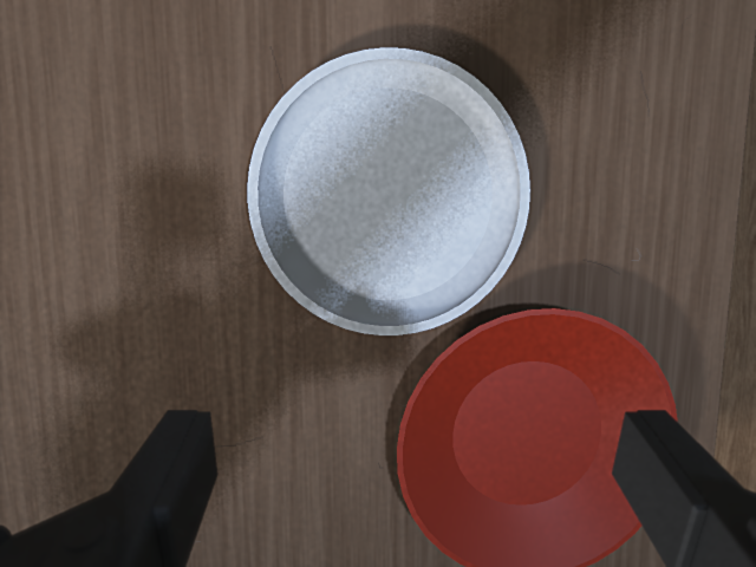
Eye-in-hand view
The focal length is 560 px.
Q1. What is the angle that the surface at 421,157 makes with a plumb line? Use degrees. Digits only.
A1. 90

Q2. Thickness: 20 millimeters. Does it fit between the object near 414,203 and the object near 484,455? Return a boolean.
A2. False

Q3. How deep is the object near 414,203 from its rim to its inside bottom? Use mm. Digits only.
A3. 11

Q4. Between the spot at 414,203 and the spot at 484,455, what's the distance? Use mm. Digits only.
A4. 144

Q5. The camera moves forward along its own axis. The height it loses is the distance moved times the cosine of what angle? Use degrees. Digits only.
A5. 11

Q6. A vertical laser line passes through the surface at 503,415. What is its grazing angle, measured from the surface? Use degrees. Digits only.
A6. 90

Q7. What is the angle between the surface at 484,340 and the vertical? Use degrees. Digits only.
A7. 56

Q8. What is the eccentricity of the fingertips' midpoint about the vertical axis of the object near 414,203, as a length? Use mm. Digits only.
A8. 44

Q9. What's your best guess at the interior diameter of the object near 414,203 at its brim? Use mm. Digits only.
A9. 130

